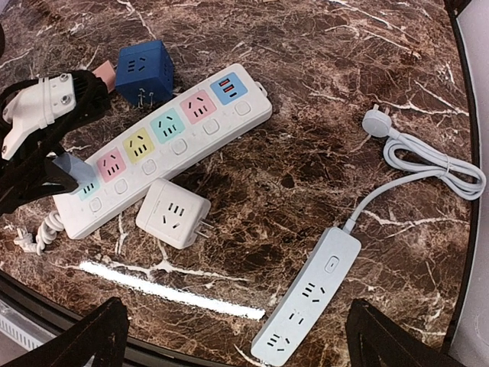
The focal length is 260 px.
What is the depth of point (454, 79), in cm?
30.8
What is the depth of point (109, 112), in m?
0.332
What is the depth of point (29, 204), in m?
0.324
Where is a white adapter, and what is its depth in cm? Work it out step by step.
Position in the image: (172, 213)
Edges: (144, 201), (198, 227)
Size in the image = √((198 − 144)² + (227 − 201)²) = 60 px
Physical size ≈ 6.1 cm
Distance from the camera = focal length × physical size / size in the image = 260 × 6.1 / 60 = 26.4 cm
